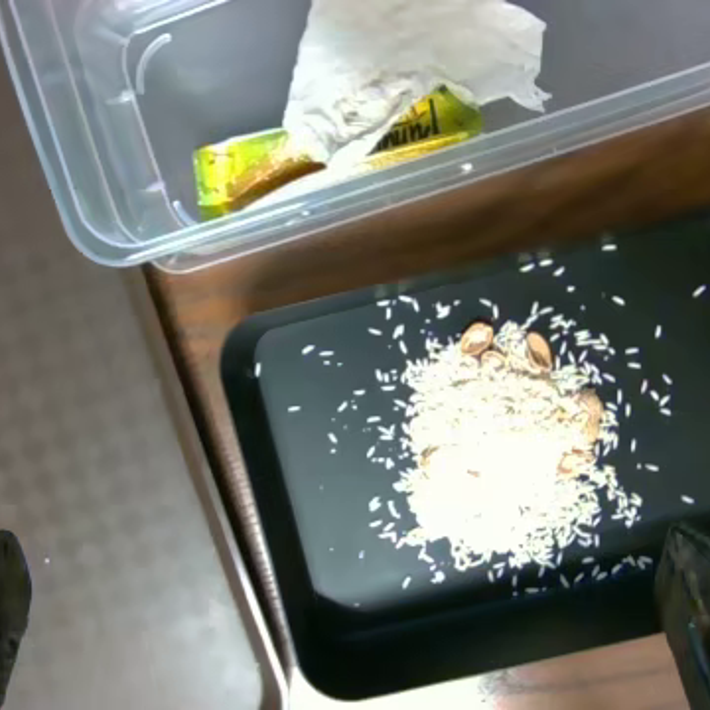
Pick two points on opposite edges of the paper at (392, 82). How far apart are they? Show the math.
Actual size ≈ 11.2 cm
Edge pixels: (292, 82), (535, 82)
Size in pixels = 535 - 292 = 243 px
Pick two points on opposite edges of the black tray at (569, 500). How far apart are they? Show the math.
Actual size ≈ 19.4 cm
Edge pixels: (510, 257), (604, 644)
Size in pixels = √((604 - 510)² + (644 - 257)²) = 398 px
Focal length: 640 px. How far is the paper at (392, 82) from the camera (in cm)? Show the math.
Distance from the camera = focal length · actual size / size in pixels = 640 · 11.2 / 243 = 29.5 cm
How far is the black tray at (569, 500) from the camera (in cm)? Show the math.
Distance from the camera = focal length · actual size / size in pixels = 640 · 19.4 / 398 = 31.2 cm
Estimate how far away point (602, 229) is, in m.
0.316
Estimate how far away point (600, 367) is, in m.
0.320
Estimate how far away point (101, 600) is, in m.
0.336
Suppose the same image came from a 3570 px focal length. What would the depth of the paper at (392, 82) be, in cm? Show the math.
Distance from the camera = focal length · actual size / size in pixels = 3570 · 11.2 / 243 = 164.5 cm
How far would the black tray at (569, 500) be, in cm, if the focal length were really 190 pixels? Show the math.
Distance from the camera = focal length · actual size / size in pixels = 190 · 19.4 / 398 = 9.3 cm
